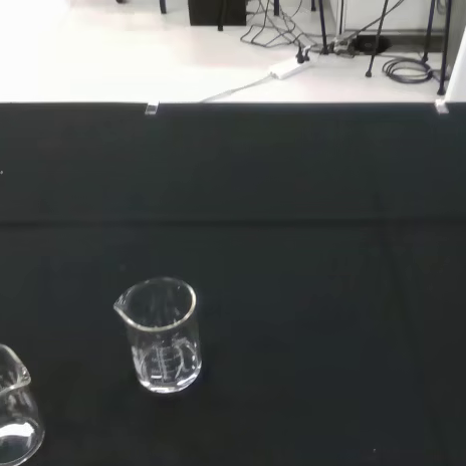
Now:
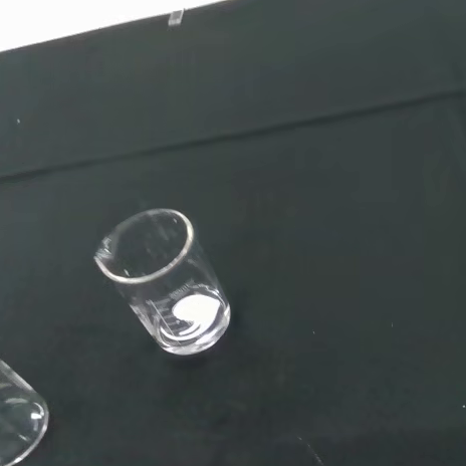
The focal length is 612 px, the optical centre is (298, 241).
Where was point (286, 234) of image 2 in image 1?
[246, 309]
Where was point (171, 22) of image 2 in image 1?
[146, 112]
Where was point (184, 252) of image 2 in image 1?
[189, 314]
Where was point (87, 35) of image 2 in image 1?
[68, 106]
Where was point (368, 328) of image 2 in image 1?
[308, 389]
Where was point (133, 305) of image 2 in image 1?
[134, 348]
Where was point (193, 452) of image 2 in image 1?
out of view
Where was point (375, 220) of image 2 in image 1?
[315, 308]
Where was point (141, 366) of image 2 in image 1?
[124, 399]
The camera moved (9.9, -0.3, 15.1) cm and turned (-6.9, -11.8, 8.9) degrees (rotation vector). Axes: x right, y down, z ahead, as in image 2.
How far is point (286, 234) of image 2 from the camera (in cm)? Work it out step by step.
Match in image 1: (246, 309)
Lens distortion: small
Without the rotation = (246, 309) rotated by (6.9, 11.8, -8.9) degrees = (378, 233)
Parallax in x = 378 - 286 = 92 px
Pixels from centre = 378 - 298 = 80 px
Depth = (focal length * move right - pixels from centre * move ahead) / parallax = (612 * 9.9 - 80 * 15.1) / 92 = (6058.8 - 1208) / 92 = 4850.8 / 92 = 52.7 cm
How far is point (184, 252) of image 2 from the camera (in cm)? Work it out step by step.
Match in image 1: (189, 314)
Lens distortion: small
Without the rotation = (189, 314) rotated by (6.9, 11.8, -8.9) degrees = (323, 245)
Parallax in x = 323 - 184 = 139 px
Pixels from centre = 323 - 298 = 25 px
Depth = (focal length * move right - pixels from centre * move ahead) / parallax = (612 * 9.9 - 25 * 15.1) / 139 = (6058.8 - 377.5) / 139 = 5681.3 / 139 = 40.9 cm
